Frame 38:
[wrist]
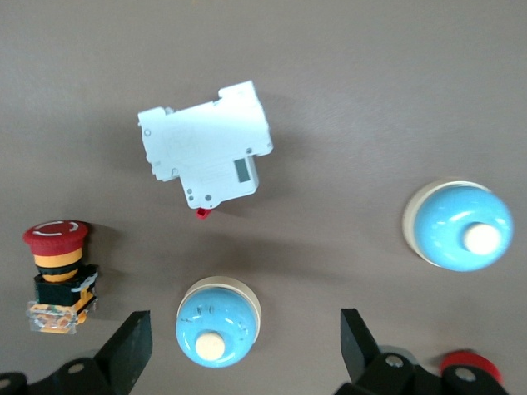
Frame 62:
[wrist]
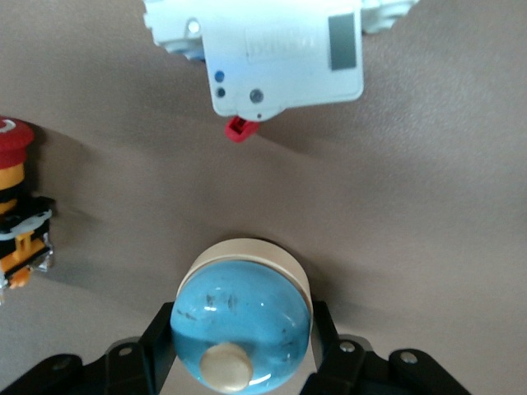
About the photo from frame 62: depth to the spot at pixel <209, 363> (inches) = 5
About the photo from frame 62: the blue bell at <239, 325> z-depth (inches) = 5
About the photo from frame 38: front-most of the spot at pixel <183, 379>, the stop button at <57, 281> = stop button at <57, 281>
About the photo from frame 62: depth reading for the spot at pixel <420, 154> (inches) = 5
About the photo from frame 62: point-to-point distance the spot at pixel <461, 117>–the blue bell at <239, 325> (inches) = 5
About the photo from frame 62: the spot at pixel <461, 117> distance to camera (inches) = 5
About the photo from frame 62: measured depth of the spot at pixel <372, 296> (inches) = 6
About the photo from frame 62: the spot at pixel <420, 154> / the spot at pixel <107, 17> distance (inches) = 5
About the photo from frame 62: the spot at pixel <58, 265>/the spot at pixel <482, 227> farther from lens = spot at pixel <58, 265>
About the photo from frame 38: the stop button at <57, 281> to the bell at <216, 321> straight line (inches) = 5
